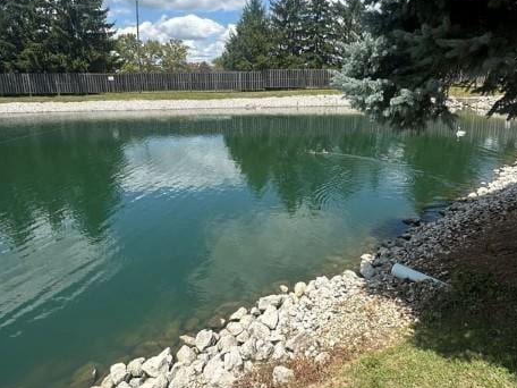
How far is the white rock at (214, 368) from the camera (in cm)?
464.5
